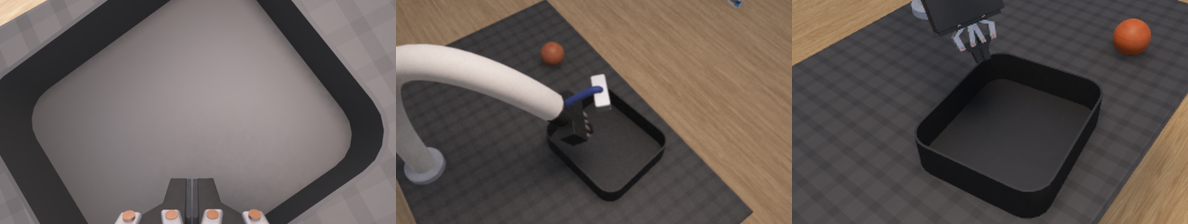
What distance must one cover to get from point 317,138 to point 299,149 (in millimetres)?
17

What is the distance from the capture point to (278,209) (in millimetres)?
244

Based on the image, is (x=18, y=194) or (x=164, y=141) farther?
(x=164, y=141)

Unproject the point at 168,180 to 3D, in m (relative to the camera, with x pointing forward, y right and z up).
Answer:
(0.266, -0.025, -0.059)

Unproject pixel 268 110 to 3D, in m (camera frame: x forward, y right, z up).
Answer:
(0.263, 0.059, 0.001)

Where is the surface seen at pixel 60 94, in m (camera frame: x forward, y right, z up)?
(0.286, -0.125, 0.016)

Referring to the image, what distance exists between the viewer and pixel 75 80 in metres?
0.286

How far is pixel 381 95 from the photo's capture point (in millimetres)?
257

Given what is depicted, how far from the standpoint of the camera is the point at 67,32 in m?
0.234

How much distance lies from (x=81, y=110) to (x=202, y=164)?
120mm

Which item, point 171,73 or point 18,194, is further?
point 171,73

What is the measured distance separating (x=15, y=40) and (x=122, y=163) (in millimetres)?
159

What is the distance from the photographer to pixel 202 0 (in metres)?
0.280

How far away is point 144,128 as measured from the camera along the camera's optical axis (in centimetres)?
27.3

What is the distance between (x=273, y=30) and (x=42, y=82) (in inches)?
8.09

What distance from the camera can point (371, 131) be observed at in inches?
8.50

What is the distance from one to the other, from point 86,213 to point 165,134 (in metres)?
0.097

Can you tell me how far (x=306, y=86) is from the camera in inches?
10.30

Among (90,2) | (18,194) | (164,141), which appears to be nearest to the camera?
(18,194)

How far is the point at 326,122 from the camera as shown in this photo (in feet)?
0.841

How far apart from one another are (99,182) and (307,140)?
7.14 inches

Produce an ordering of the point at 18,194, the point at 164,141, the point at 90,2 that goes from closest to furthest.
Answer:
the point at 18,194 < the point at 164,141 < the point at 90,2
